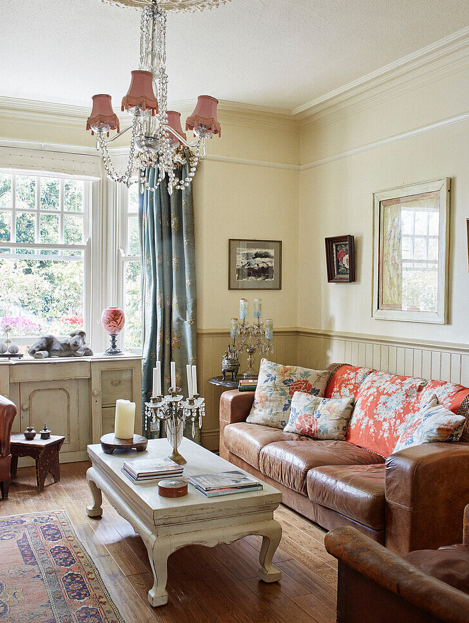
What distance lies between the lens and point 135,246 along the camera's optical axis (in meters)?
5.28

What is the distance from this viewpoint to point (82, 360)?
15.3 feet

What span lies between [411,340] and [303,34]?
6.88ft

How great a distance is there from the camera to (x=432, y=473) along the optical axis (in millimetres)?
2689

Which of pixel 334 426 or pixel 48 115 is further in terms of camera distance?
pixel 48 115

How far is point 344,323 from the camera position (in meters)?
4.71

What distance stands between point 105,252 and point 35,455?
1948mm

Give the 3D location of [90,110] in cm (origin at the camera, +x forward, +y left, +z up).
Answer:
(498, 124, 173)

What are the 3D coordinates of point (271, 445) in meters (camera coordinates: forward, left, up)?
(3.72, -0.23, -0.85)

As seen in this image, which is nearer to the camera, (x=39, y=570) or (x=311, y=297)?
(x=39, y=570)

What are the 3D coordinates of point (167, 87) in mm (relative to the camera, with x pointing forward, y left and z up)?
(4503, 518, 1747)

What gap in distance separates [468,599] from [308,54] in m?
3.38

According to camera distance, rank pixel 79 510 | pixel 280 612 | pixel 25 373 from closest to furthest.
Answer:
pixel 280 612
pixel 79 510
pixel 25 373

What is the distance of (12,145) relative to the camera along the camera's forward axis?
4.85 m

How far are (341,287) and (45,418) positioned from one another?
2575mm

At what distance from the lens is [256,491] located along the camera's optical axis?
2747 millimetres

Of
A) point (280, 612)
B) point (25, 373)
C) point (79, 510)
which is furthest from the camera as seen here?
point (25, 373)

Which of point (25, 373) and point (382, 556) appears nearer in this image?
point (382, 556)

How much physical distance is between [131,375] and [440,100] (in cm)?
310

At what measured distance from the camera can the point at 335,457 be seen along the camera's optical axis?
11.2 ft

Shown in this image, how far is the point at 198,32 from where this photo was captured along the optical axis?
3.48 meters

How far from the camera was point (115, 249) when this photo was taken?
523cm

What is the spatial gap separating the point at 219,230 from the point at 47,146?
163 cm
